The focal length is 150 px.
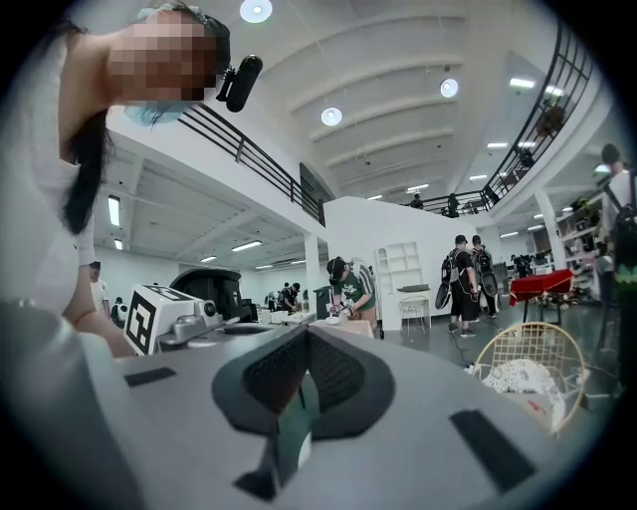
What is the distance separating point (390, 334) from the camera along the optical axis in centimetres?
262.9

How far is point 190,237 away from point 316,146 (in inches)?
183.64

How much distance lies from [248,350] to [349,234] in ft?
13.006

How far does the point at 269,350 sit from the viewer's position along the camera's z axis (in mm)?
72

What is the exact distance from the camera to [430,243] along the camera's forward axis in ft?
10.067

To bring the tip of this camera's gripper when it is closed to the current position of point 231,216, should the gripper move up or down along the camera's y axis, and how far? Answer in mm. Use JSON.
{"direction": "up", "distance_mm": 816}

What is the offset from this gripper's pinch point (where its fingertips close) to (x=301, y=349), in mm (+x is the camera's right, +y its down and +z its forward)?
(0, 15, -8)

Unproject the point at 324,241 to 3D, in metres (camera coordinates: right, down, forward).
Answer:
(0.365, -0.363, 4.024)

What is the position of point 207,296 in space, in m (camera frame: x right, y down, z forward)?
(-0.351, 0.140, 0.440)

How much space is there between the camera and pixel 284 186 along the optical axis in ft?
10.009

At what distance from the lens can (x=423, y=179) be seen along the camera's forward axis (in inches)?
188.85

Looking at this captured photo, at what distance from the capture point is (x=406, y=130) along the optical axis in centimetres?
351.1

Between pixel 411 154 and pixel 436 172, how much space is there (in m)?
1.483

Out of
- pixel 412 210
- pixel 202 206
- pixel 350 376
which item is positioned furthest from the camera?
pixel 412 210

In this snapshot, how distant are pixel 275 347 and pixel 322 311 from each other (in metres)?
2.900

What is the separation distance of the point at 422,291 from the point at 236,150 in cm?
444.7

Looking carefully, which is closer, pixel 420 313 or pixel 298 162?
pixel 420 313

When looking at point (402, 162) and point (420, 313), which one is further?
point (402, 162)

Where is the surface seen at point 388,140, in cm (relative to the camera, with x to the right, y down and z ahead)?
(253.4, -374.2, 390.9)

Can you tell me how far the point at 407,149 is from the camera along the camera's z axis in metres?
4.006

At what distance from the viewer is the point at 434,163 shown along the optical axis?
4.240 metres

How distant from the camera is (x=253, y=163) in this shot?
236.6 cm

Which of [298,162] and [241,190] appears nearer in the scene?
[241,190]

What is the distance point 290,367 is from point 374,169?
643.8 cm

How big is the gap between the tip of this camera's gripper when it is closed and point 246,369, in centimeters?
5.7

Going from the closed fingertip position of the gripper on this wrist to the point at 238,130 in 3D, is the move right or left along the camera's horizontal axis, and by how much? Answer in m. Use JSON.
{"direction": "left", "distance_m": 1.248}

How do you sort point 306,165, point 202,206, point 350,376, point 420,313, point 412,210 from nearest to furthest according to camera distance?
point 350,376
point 202,206
point 420,313
point 412,210
point 306,165
